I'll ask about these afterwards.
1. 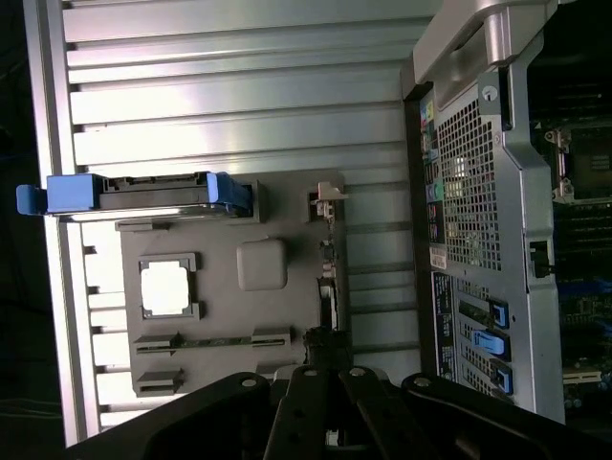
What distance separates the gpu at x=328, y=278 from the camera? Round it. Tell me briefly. Roughly 12 inches from the viewpoint.
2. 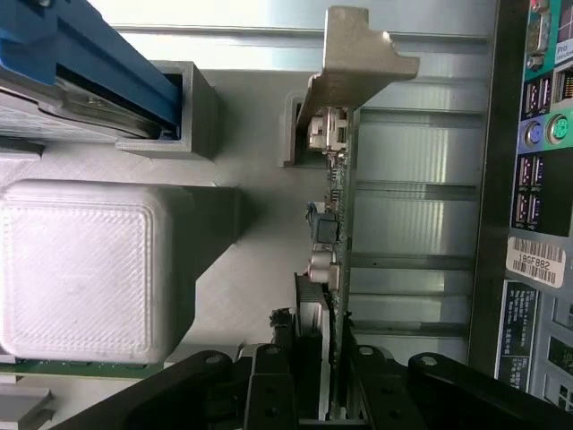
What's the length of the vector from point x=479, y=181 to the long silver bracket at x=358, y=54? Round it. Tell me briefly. Around 6 inches.
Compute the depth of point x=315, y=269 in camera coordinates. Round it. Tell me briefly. It's 5 inches away.
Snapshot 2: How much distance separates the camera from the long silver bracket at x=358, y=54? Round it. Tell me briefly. 3 inches, roughly.
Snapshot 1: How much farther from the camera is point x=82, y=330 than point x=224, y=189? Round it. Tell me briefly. By about 6 inches.
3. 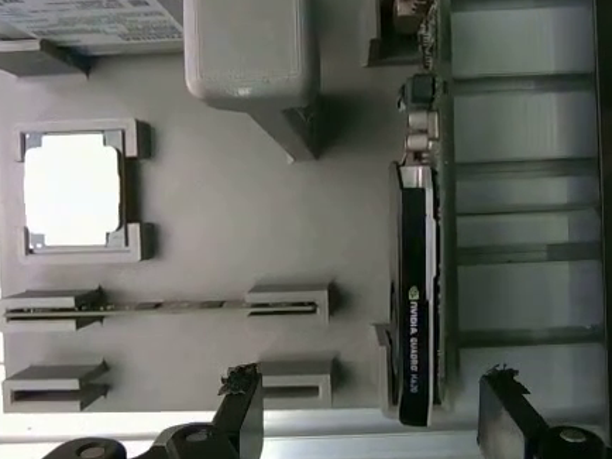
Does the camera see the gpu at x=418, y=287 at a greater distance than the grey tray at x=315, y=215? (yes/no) no
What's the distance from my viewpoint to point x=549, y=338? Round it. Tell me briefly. I'd say 10 inches.
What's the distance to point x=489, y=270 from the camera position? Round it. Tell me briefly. That's 10 inches.
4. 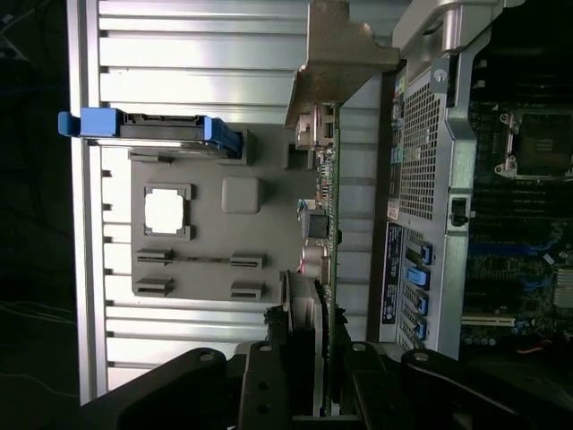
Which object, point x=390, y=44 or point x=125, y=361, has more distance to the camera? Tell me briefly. It would be point x=125, y=361.
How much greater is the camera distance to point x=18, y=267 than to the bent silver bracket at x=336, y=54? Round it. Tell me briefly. Point x=18, y=267 is farther by 48 inches.
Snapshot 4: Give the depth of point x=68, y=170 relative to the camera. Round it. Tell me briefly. Looks like 49 inches.
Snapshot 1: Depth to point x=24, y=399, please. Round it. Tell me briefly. 48 inches.
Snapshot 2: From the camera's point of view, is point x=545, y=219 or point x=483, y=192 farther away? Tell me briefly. I think point x=483, y=192.
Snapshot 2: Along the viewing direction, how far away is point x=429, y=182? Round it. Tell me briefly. Maybe 8 inches.
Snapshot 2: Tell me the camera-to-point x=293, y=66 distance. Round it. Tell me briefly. Roughly 7 inches from the viewpoint.
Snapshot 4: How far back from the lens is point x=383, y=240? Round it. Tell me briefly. I'd say 16 inches.
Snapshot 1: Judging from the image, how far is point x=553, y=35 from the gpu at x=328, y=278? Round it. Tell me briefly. Around 10 inches.
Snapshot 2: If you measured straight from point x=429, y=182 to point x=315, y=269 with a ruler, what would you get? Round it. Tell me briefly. Around 4 inches, point to point.
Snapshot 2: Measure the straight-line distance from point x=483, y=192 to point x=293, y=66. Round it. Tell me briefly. Approximately 5 inches.
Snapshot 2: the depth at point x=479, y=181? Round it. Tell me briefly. Somewhere near 7 inches.
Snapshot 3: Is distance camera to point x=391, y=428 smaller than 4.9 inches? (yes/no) no
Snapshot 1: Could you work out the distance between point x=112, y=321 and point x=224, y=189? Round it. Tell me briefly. approx 10 inches
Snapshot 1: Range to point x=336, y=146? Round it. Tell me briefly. Roughly 14 inches.
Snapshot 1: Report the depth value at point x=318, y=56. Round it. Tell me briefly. It's 14 inches away.
